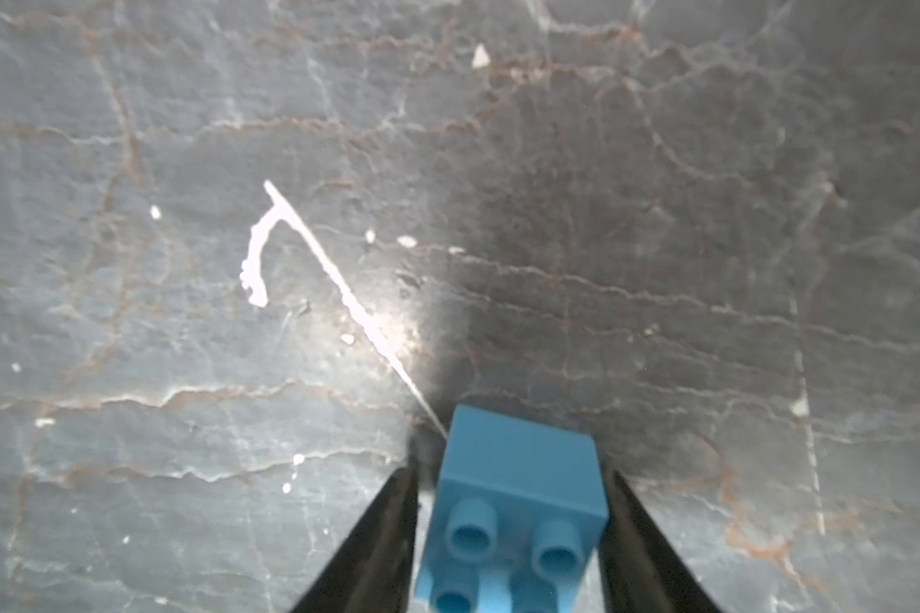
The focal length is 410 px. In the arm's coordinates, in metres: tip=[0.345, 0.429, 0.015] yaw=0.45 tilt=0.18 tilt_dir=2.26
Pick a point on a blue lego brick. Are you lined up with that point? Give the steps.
Blue lego brick: pixel (518, 496)
Where the gripper would land: (513, 487)
Error right in the picture ≈ 0.002 m
Error up in the picture ≈ 0.013 m (as if seen from straight overhead; perspective puts the point's pixel below the landing spot)
Picture right, in the arm's axes = (cos(yaw), sin(yaw)) = (cos(0.45), sin(0.45)) = (0.900, 0.435)
Picture up, in the arm's axes = (-sin(yaw), cos(yaw)) = (-0.435, 0.900)
Move = error right * picture right + error up * picture up = 0.002 * (0.900, 0.435) + 0.013 * (-0.435, 0.900) = (-0.004, 0.013) m
Goal = tip + move = (0.345, 0.429) + (-0.004, 0.013) = (0.341, 0.442) m
Length of the move = sqrt((-0.004)^2 + 0.013^2) = 0.014 m
Lined up (within 0.02 m)? 0.014 < 0.02, so yes
